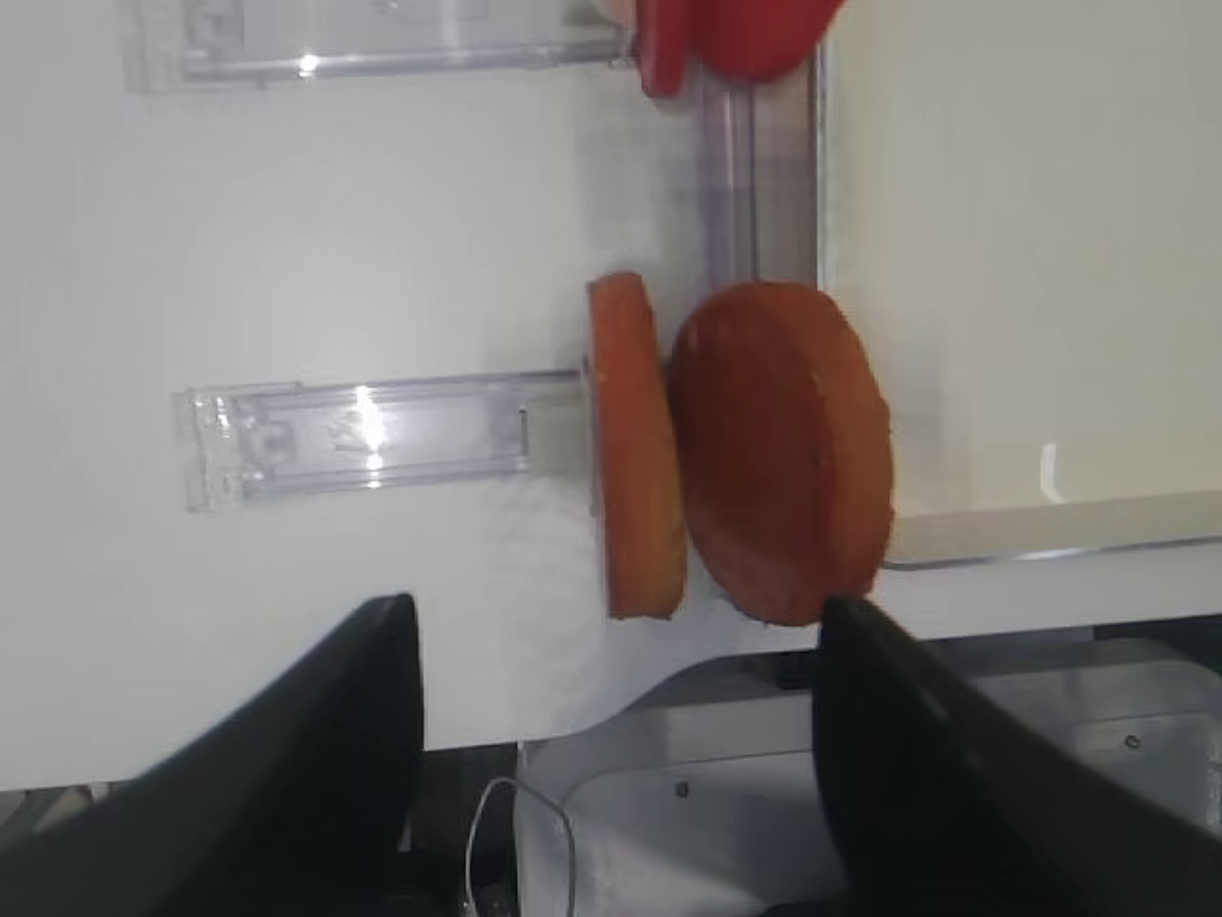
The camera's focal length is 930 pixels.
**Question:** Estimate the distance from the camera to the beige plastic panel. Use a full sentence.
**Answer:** From the viewpoint of this photo, the beige plastic panel is 12.1 in away.

